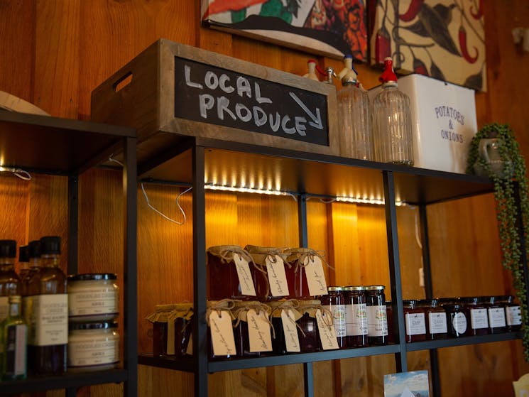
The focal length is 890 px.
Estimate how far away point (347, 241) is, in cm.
243.8
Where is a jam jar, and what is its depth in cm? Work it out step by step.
Position in the image: (356, 316)
Endpoints: (354, 285), (356, 346)
Size in the image = sqrt((356 - 354)**2 + (346 - 285)**2) = 61 px
Physical size ~ 13.4 cm
Depth = focal length * physical size / size in the image = 890 * 13.4 / 61 = 195.5 cm
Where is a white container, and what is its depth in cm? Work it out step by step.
Position in the image: (438, 122)
Endpoints: (420, 75), (459, 172)
Size in the image = sqrt((459 - 420)**2 + (172 - 75)**2) = 105 px
Physical size ~ 27.5 cm
Depth = focal length * physical size / size in the image = 890 * 27.5 / 105 = 233.1 cm
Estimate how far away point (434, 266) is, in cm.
265.0
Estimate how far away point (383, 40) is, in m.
2.557
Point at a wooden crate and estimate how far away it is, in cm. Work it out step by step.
Position in the image: (217, 101)
Endpoints: (96, 88), (336, 118)
Size in the image = sqrt((336 - 96)**2 + (118 - 88)**2) = 242 px
Physical size ~ 50.0 cm
Depth = focal length * physical size / size in the image = 890 * 50.0 / 242 = 183.9 cm
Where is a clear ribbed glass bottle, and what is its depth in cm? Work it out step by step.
Position in the image: (393, 121)
Endpoints: (387, 59), (395, 162)
Size in the image = sqrt((395 - 387)**2 + (162 - 59)**2) = 103 px
Physical size ~ 25.7 cm
Depth = focal length * physical size / size in the image = 890 * 25.7 / 103 = 222.1 cm
